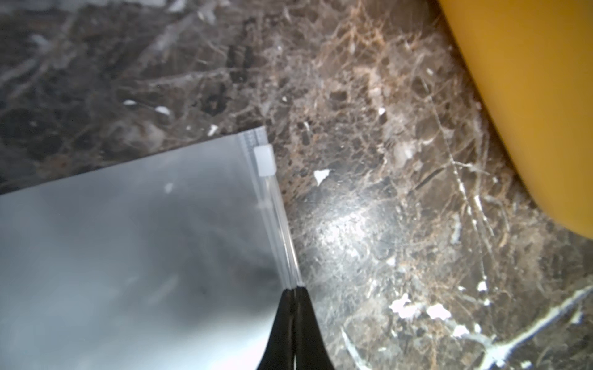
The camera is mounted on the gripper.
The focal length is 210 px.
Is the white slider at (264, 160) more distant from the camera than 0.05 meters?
yes
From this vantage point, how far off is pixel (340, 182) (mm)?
98 millimeters
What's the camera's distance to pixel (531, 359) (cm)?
13.0 centimeters
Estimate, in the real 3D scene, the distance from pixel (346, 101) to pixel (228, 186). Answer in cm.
6.3 centimeters
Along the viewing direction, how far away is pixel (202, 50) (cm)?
8.3 centimeters
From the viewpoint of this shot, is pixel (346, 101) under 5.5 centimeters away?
no
